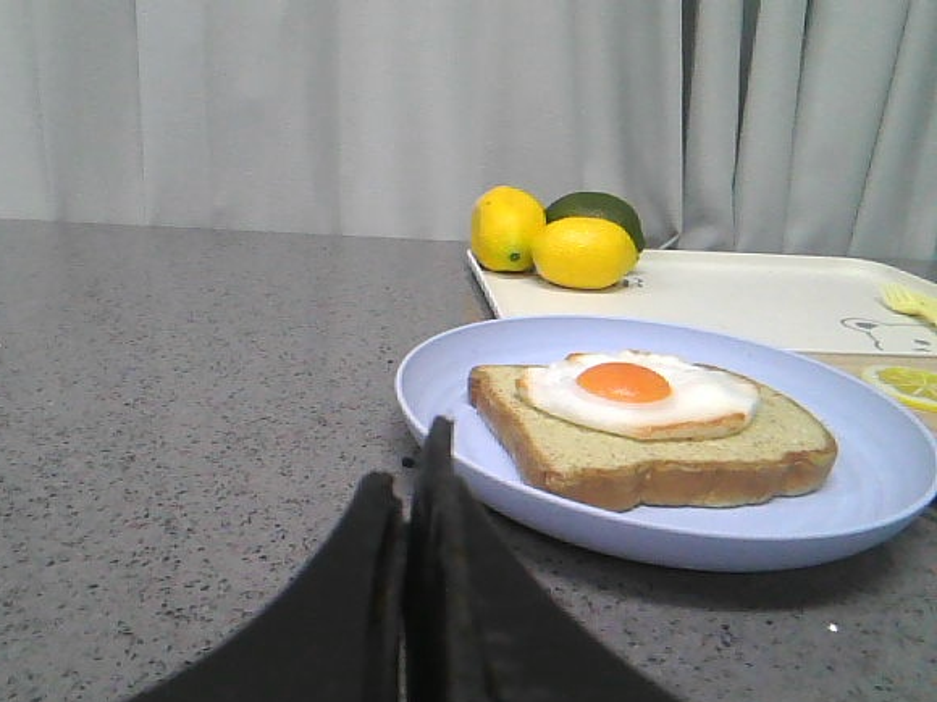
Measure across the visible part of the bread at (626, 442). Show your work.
Actual size ≈ 13.9 cm
Opposite edges: (492, 432), (833, 459)
Size in the image = sqrt((833 - 492)^2 + (459 - 432)^2) = 342 px
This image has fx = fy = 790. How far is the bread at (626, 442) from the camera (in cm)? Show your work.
Depth = focal length * actual size / size in the image = 790 * 13.9 / 342 = 32.1 cm
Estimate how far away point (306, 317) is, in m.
0.53
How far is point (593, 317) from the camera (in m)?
0.46
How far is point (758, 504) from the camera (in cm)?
31.7
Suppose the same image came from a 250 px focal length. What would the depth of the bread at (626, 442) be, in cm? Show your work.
Depth = focal length * actual size / size in the image = 250 * 13.9 / 342 = 10.2 cm
